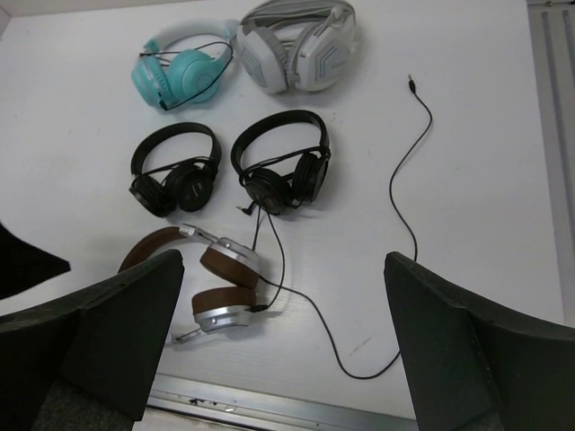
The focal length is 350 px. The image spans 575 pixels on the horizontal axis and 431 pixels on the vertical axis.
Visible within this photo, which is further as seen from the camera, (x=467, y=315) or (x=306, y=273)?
(x=306, y=273)

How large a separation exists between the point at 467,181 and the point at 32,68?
0.880 meters

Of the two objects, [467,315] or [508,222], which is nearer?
[467,315]

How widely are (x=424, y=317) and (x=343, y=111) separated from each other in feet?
1.613

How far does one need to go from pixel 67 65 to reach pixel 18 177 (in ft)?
0.854

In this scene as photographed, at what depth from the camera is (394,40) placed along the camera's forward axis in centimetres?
58.6

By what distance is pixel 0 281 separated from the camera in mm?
344

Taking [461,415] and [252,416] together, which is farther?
[252,416]

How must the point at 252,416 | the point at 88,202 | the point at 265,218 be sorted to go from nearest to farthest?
1. the point at 252,416
2. the point at 265,218
3. the point at 88,202

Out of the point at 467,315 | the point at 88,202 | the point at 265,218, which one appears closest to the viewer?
the point at 467,315

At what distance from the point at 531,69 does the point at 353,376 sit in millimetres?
508

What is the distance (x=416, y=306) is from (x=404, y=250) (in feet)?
1.204

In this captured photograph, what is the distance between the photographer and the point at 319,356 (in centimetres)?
43.7

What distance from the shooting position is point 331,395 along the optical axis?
419mm

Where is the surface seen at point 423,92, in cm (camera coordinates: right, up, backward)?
(19.8, 18.7, -54.1)

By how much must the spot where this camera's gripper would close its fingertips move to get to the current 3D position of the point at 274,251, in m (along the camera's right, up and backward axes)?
(-0.023, -0.035, -0.347)

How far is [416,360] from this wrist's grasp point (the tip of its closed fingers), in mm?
65

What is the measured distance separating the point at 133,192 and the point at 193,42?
34.5 cm

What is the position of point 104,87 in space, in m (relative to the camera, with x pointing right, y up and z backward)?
(-0.372, 0.245, -0.681)

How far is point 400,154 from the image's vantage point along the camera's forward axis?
51.1cm

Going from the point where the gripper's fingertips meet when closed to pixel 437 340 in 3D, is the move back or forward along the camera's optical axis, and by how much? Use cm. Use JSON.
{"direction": "back", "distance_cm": 5.5}

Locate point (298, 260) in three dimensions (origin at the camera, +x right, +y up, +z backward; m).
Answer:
(0.005, -0.066, -0.484)

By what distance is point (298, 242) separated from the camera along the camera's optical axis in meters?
0.494

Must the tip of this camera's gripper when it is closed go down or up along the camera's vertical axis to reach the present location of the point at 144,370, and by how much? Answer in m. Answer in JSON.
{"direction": "down", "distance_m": 0.032}

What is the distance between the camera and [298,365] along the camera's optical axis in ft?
1.434

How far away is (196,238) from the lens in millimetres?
524

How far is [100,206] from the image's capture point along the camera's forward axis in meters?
0.583
